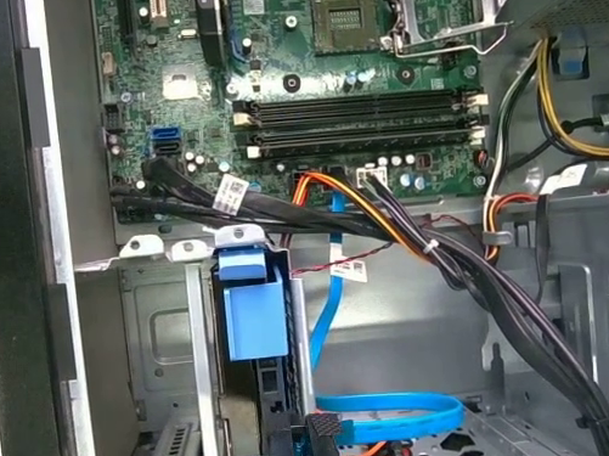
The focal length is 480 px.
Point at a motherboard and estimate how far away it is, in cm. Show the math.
Pixel: (251, 66)
Edges: (101, 76), (479, 76)
Apparent size = 479 - 101 = 378 px
True size ≈ 24.3 cm
Distance from the camera = focal length · true size / apparent size = 480 · 24.3 / 378 = 30.9 cm
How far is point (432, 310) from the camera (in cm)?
33.5
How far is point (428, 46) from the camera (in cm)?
31.1
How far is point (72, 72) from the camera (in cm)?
24.1
